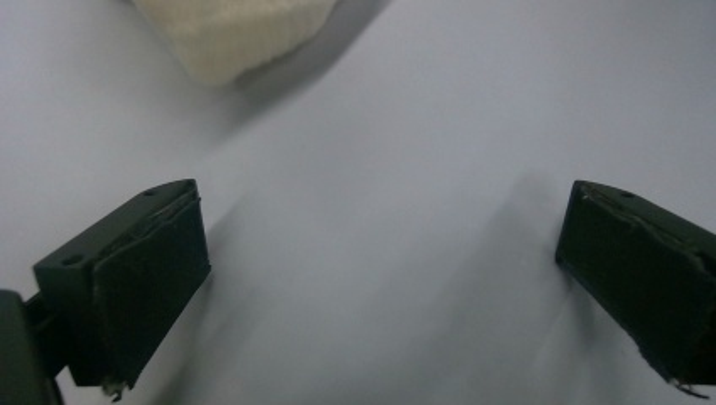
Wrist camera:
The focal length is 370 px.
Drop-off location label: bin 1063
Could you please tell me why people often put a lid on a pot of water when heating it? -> A lid keeps the heat in, so the water boils sooner.
From where this photo was taken, how far away is the point at (450, 340)? No need to be exact. -> ~4 in.
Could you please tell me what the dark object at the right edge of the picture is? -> A gripper finger
Please identify which of the point at (257, 51) and the point at (585, 282) is nearest the camera. -> The point at (585, 282).
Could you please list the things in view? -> Two dark gripper fingers, a cream-coloured item, a pale surface
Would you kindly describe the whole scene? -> Two dark gripper fingers reach in from the left and right sides over a plain, pale grey surface. Part of a cream-coloured, soft-looking item shows at the top edge, towards the left. The space between the fingers is empty.
What's the depth to the point located at (235, 32)? No need to be exact. -> ~4 in.
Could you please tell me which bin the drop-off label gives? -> The drop-off label gives bin 1063.
